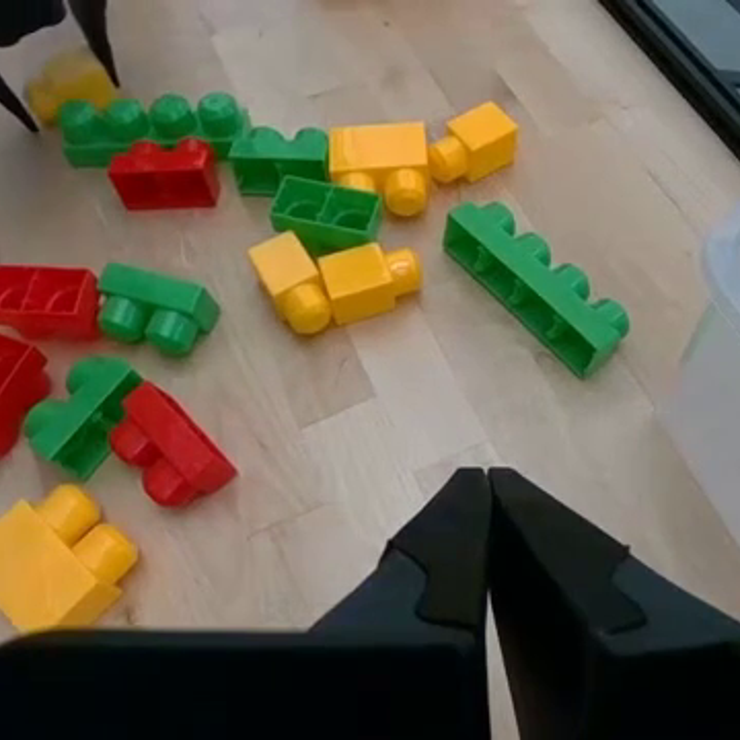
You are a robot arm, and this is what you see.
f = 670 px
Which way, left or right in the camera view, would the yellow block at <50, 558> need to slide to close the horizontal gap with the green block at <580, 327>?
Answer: right
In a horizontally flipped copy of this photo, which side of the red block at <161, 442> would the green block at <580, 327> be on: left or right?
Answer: left
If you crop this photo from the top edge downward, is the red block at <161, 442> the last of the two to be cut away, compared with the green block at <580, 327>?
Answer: yes
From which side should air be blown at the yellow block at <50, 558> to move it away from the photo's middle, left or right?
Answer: right
